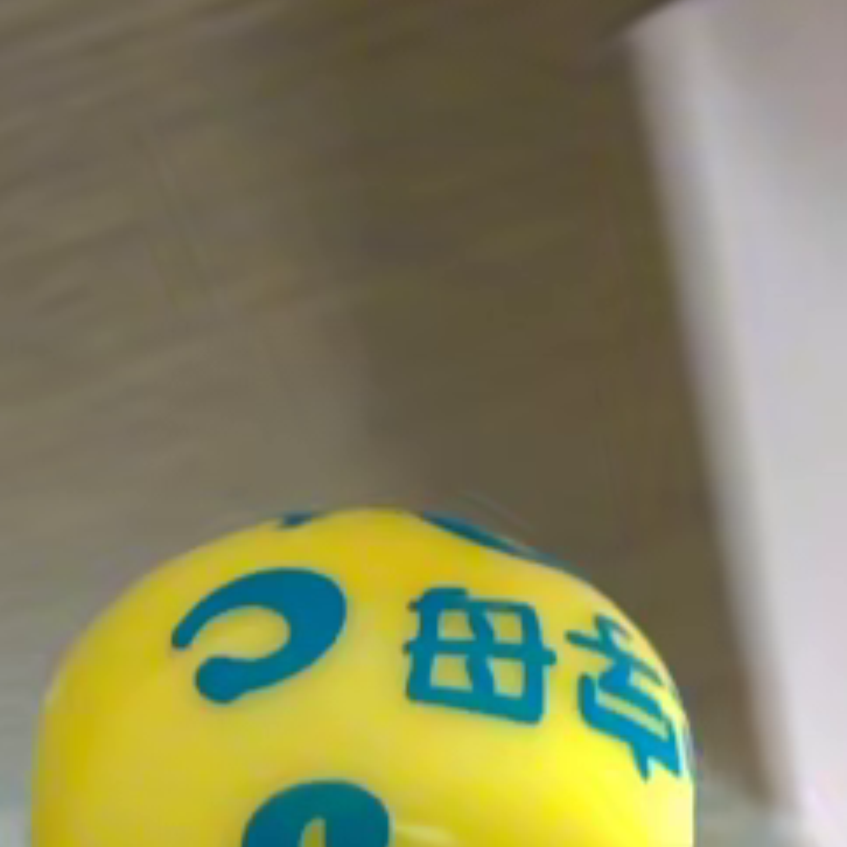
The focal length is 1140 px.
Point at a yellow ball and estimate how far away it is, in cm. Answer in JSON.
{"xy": [362, 768], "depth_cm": 6.7}
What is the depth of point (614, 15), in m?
0.227
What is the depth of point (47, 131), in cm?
22.9
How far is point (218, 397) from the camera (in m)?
0.244
